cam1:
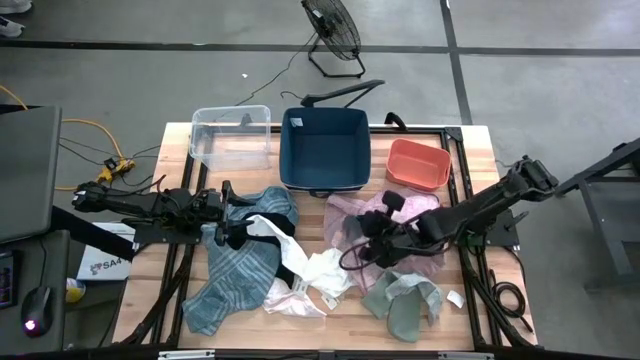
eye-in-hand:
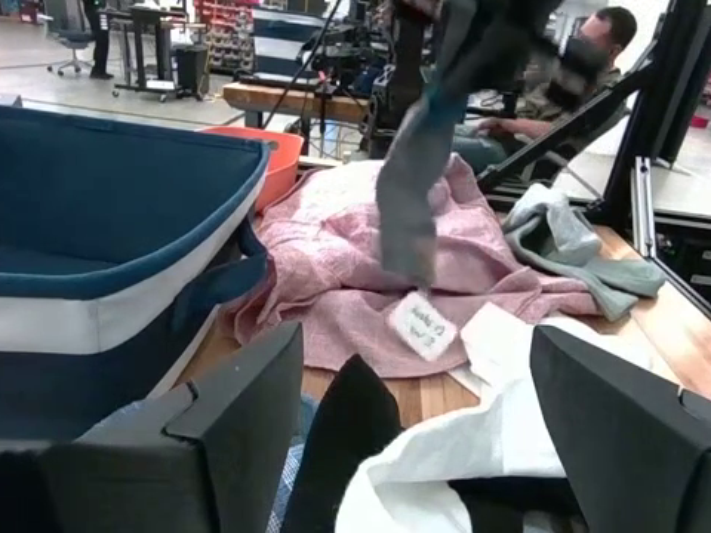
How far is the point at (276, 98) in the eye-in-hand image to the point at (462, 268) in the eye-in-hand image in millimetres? Roughly 1599mm.
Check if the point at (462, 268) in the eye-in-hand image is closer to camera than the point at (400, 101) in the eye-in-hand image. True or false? true
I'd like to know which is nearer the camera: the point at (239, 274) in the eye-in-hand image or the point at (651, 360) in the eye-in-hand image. Should be the point at (239, 274) in the eye-in-hand image.
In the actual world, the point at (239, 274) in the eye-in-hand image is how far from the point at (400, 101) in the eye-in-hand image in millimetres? Approximately 463mm.
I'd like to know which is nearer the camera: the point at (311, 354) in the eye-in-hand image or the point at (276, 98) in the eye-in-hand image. I'd say the point at (311, 354) in the eye-in-hand image.
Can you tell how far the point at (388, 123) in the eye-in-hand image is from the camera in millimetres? The camera is 703mm from the point at (388, 123) in the eye-in-hand image.
